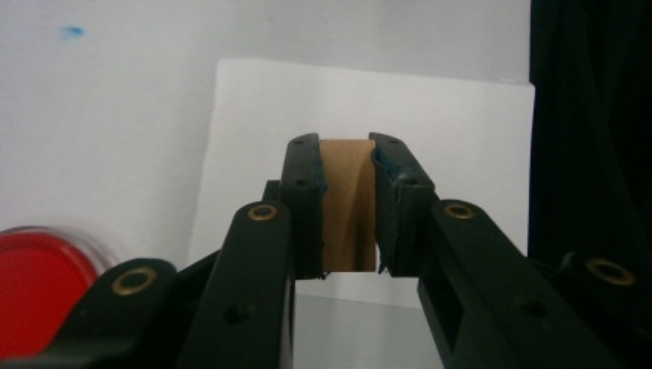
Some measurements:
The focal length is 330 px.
Q1. Between the sheet located at (x=462, y=139) and the spot at pixel (x=445, y=203), what's closest to the camera?
Options: the sheet located at (x=462, y=139) | the spot at pixel (x=445, y=203)
A1. the spot at pixel (x=445, y=203)

Q2. Determine whether the spot at pixel (x=257, y=88) is positioned at a distance of less than 0.07 m from the camera.
Options: No | Yes
A2. No

Q3. how about the small wooden block located at (x=348, y=223), is it farther than 0.06 m from the camera
Options: No | Yes
A3. Yes

Q4. The spot at pixel (x=598, y=89) or the spot at pixel (x=346, y=257): which one is nearer the camera?
Options: the spot at pixel (x=346, y=257) | the spot at pixel (x=598, y=89)
A4. the spot at pixel (x=346, y=257)

